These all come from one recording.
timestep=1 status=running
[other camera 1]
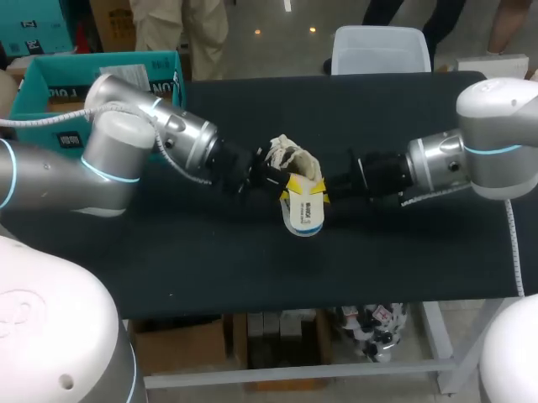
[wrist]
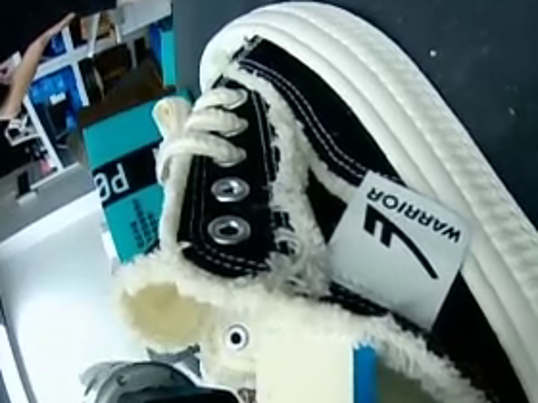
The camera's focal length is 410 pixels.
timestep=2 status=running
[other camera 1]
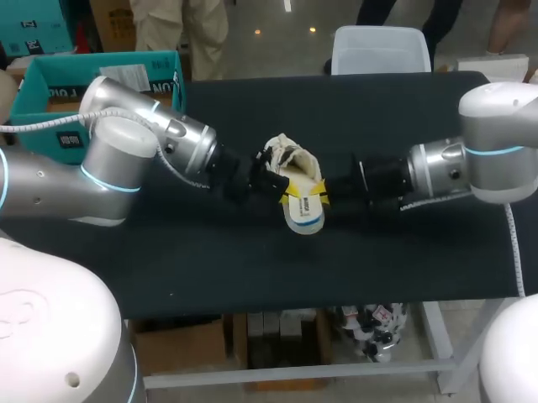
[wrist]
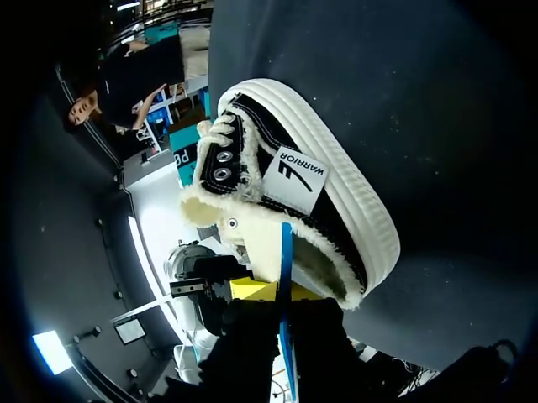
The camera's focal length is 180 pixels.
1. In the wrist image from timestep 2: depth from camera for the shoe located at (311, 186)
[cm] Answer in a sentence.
The shoe located at (311, 186) has a depth from the camera of 10.5 cm.
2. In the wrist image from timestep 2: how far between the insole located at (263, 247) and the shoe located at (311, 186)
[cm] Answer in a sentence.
The 3D distance between the insole located at (263, 247) and the shoe located at (311, 186) comes to 5.6 cm.
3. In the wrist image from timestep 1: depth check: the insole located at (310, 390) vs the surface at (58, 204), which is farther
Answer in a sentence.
Of the insole located at (310, 390) and the surface at (58, 204), the one farther from the camera is the surface at (58, 204).
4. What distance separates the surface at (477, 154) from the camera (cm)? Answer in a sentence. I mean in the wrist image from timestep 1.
From the lens, the surface at (477, 154) is about 11.9 cm away.
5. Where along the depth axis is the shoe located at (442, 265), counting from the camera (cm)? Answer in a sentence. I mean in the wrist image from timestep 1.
The shoe located at (442, 265) appears at a camera distance of 10.0 cm.
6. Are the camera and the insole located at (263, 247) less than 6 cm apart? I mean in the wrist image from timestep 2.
no
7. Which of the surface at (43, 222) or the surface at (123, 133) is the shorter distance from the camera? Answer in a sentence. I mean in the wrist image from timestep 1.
Between the surface at (123, 133) and the surface at (43, 222), the nearer to the camera turns out to be the surface at (123, 133).
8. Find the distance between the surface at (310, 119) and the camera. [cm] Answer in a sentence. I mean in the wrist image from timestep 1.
Along the camera's viewing axis, the surface at (310, 119) is 13.9 cm out.
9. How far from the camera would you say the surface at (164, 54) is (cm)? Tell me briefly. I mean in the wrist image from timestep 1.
The surface at (164, 54) is at a depth of 140.5 cm.
